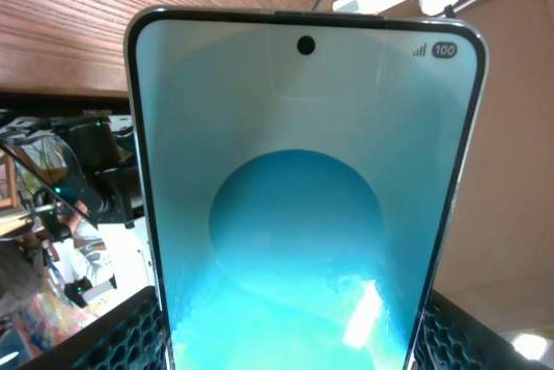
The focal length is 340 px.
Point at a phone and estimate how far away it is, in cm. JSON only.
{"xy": [305, 110], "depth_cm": 6.9}
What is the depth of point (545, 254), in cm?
79.3
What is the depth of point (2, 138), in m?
0.380
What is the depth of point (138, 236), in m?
0.428
